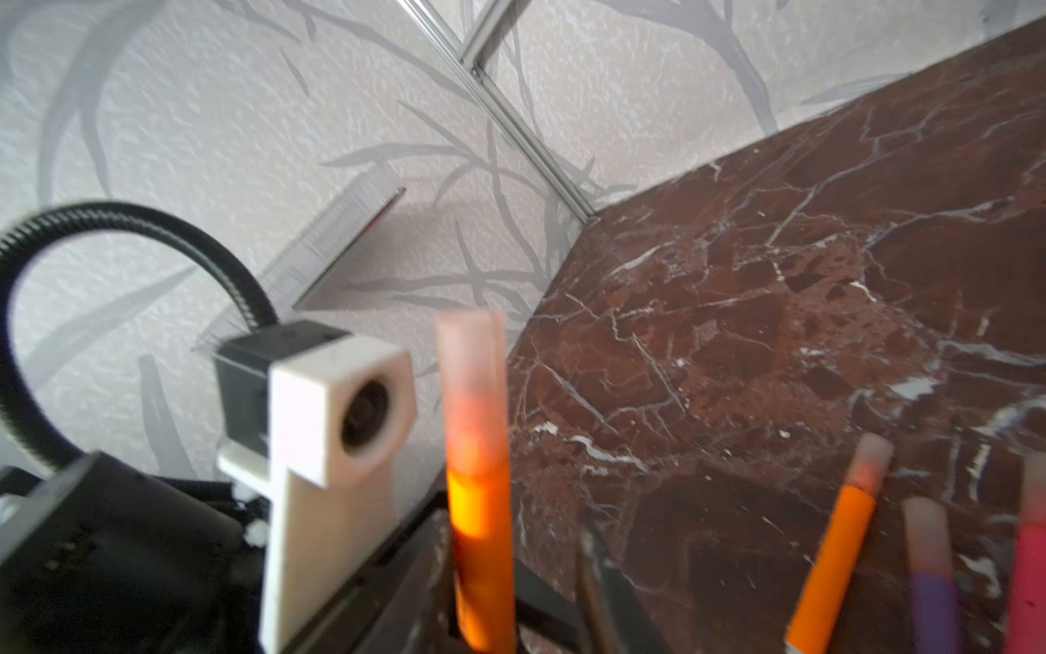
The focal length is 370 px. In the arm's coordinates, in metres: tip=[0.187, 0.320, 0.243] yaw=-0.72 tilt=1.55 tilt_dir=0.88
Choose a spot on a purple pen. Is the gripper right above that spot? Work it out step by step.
Purple pen: pixel (935, 593)
Spot straight below the gripper: (505, 540)
Gap right in the image ~ 0.076 m
Gap up in the image ~ 0.040 m, ignoring height (the point only appears below the landing spot because of the viewpoint)
Image right, in the arm's axes = (cos(yaw), sin(yaw)) = (cos(-0.72), sin(-0.72)) = (0.752, -0.659)
Image up, in the arm's axes = (-sin(yaw), cos(yaw)) = (0.659, 0.752)
Move = gap right * image right + gap up * image up = 0.076 * (0.752, -0.659) + 0.040 * (0.659, 0.752) = (0.084, -0.020) m
Goal = tip + move = (0.187, 0.320) + (0.084, -0.020) = (0.271, 0.300) m
Length of the move = sqrt(0.084**2 + (-0.020)**2) = 0.086 m
Lined up (within 0.02 m)? 0.086 >= 0.02, so no
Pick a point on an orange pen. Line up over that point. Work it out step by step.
Orange pen: pixel (470, 330)
Spot straight below the gripper: (505, 540)
Gap right in the image ~ 0.031 m, ignoring height (the point only appears left of the landing spot because of the viewpoint)
Gap up in the image ~ 0.012 m
Image right, in the arm's axes = (cos(yaw), sin(yaw)) = (cos(-0.72), sin(-0.72)) = (0.752, -0.659)
Image up, in the arm's axes = (-sin(yaw), cos(yaw)) = (0.659, 0.752)
Move = gap right * image right + gap up * image up = 0.031 * (0.752, -0.659) + 0.012 * (0.659, 0.752) = (0.031, -0.011) m
Goal = tip + move = (0.187, 0.320) + (0.031, -0.011) = (0.218, 0.309) m
Length of the move = sqrt(0.031**2 + (-0.011)**2) = 0.033 m
Lined up already (within 0.02 m)? 0.033 >= 0.02, so no
